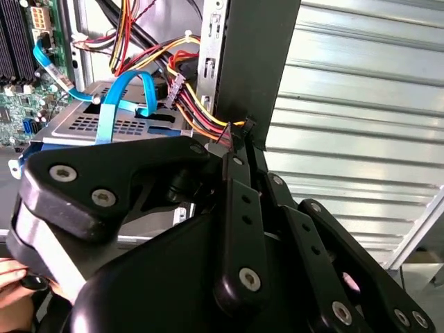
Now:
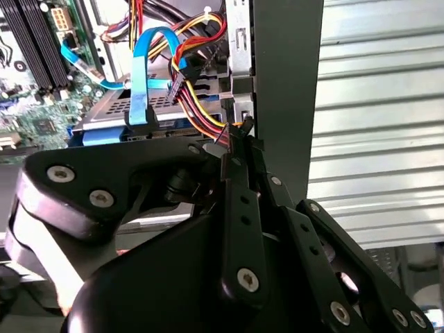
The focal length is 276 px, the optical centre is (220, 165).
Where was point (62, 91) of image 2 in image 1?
[25, 86]
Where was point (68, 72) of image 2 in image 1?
[36, 68]
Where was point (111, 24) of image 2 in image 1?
[91, 32]
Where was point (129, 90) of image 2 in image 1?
[97, 106]
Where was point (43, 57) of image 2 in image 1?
[11, 48]
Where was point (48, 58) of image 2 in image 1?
[18, 50]
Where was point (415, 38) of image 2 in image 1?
[361, 109]
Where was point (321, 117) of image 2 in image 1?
[273, 157]
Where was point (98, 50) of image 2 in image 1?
[73, 53]
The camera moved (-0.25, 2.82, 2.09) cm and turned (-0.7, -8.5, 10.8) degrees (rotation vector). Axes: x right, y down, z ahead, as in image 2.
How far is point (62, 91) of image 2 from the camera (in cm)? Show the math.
Match in image 1: (25, 86)
Lens distortion: small
Corrected for the turn = (25, 86) rotated by (0.7, 8.5, -10.8) degrees = (70, 121)
Parallax in y = 121 - 91 = 30 px
Pixels from centre = 121 - 165 = -44 px
Depth = (focal length × move down - pixels from centre × move ahead) / parallax = (276 × 2.82 - (-44) × 2.09) / 30 = (778.32 - (-91.96)) / 30 = 870.28 / 30 = 29.0 cm
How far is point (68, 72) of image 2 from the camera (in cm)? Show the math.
Match in image 1: (36, 68)
Lens distortion: small
Corrected for the turn = (36, 68) rotated by (0.7, 8.5, -10.8) degrees = (76, 102)
Parallax in y = 102 - 72 = 30 px
Pixels from centre = 102 - 165 = -63 px
Depth = (focal length × move down - pixels from centre × move ahead) / parallax = (276 × 2.82 - (-63) × 2.09) / 30 = (778.32 - (-131.67)) / 30 = 909.99 / 30 = 30.3 cm
